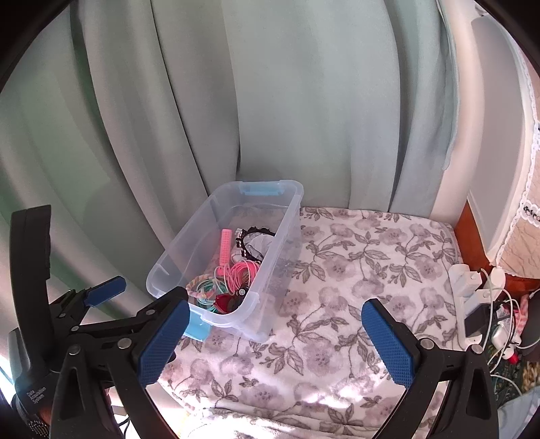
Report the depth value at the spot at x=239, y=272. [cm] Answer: 38.7 cm
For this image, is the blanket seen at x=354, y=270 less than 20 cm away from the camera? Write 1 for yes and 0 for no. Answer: 0
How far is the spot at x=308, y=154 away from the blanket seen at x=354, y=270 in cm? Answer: 27.2 cm
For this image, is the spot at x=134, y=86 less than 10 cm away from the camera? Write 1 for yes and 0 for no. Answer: 0
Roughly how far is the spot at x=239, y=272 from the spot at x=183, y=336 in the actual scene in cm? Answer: 19.4 cm
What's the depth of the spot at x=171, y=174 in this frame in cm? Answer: 40.7 cm
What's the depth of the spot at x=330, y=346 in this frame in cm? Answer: 31.5 cm
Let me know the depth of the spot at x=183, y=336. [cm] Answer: 37.7 cm
